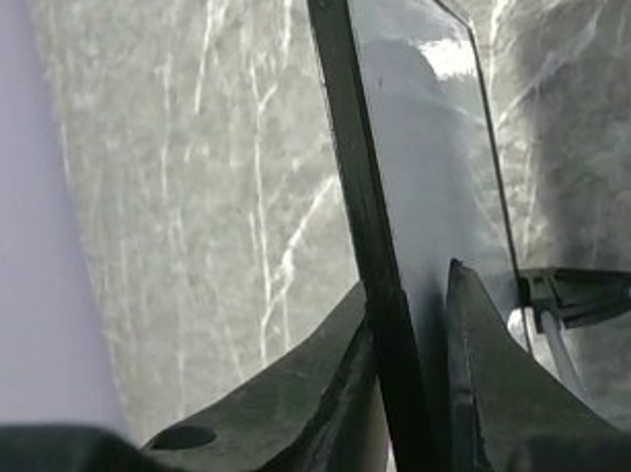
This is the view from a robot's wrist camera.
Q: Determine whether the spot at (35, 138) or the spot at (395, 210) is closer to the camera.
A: spot at (395, 210)
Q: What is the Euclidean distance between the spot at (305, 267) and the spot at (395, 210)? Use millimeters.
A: 373
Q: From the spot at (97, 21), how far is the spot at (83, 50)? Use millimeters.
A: 49
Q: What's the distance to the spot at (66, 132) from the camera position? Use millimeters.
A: 795
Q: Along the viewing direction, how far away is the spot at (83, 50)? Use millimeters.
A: 708
